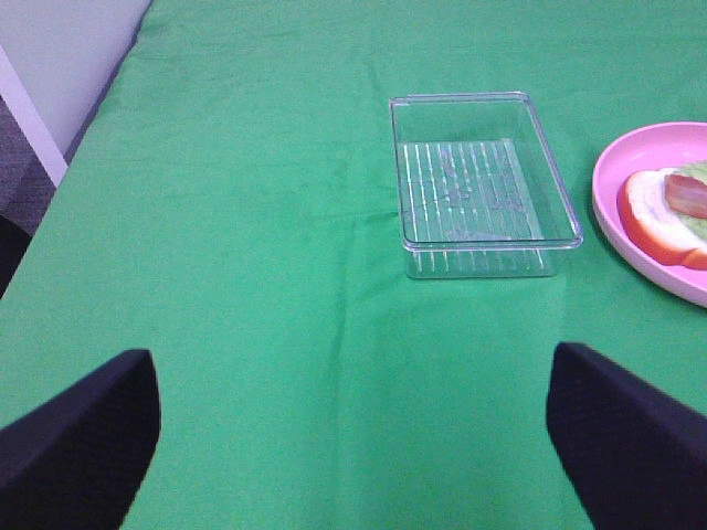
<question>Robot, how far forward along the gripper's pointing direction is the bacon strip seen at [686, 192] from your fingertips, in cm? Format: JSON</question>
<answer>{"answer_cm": 33.5}</answer>
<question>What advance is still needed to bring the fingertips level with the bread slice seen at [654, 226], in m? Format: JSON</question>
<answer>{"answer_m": 0.314}</answer>
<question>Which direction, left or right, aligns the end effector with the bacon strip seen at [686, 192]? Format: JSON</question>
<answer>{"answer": "right"}</answer>
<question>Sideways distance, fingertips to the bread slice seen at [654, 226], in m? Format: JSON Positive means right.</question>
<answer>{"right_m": 0.249}</answer>
